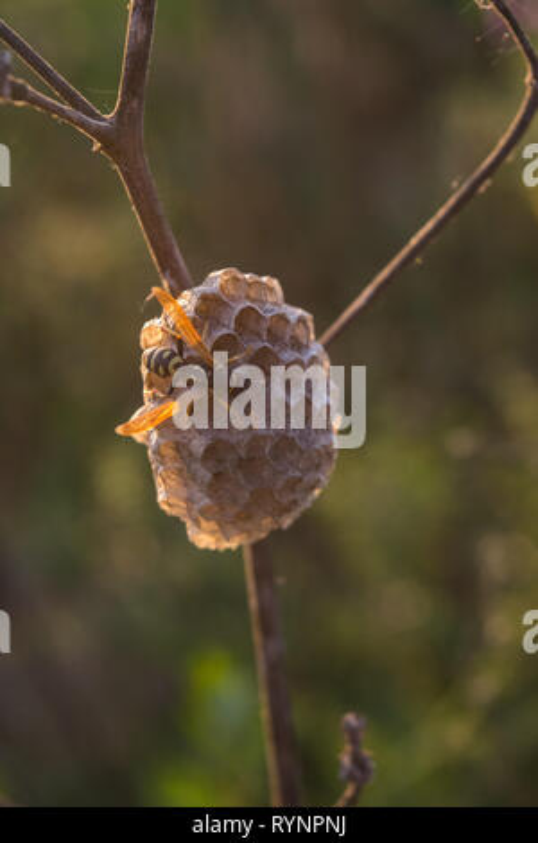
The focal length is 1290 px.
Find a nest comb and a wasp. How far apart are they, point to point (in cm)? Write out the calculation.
Nest comb: at (237, 460), depth: about 19.9 cm
Wasp: at (165, 363), depth: about 19.5 cm
Offset in the image plane: about 1.8 cm
Depth offset = 19.9 - 19.5 = 0.4 cm
Total distance = sqrt(offset in the image plane^2 + depth offset^2) = sqrt(1.8^2 + 0.4^2) = 1.8 cm
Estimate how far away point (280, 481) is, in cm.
20.1
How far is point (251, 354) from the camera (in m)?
0.20
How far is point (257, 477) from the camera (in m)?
0.20
